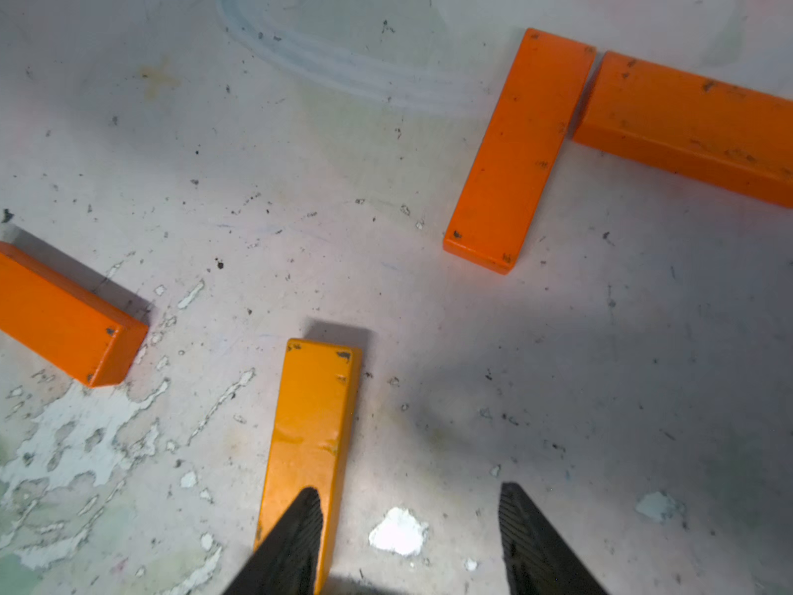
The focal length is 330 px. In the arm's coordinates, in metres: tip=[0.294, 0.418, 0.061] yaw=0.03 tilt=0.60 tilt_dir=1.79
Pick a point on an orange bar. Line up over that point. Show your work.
Orange bar: at (762, 145)
Going straight down, the gripper lands at: (417, 453)
Offset right in the image ≈ 0.127 m
Offset up in the image ≈ 0.110 m
Image right, in the arm's axes = (cos(yaw), sin(yaw)) = (cos(0.03), sin(0.03)) = (1.000, 0.030)
Image up, in the arm's axes = (-sin(yaw), cos(yaw)) = (-0.030, 1.000)
Move = offset right × image right + offset up × image up = 0.127 × (1.000, 0.030) + 0.110 × (-0.030, 1.000) = (0.124, 0.114) m
Target = tip + move = (0.294, 0.418) + (0.124, 0.114) = (0.418, 0.532) m
Distance to move = √(0.124² + 0.114²) = 0.168 m
Lined up to begin with (within 0.02 m)? 0.168 ≥ 0.02, so no
